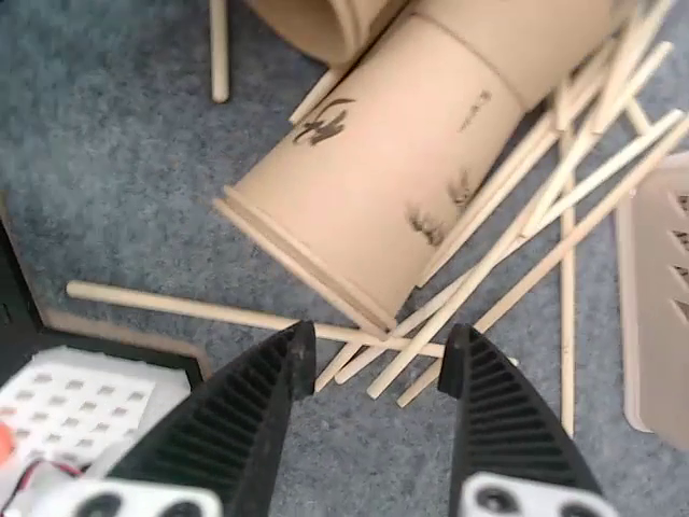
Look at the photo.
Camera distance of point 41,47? about 6.7 in
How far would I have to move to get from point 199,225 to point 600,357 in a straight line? about 8.0 in
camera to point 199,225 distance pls about 7.6 in
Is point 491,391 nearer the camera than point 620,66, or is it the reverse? point 491,391
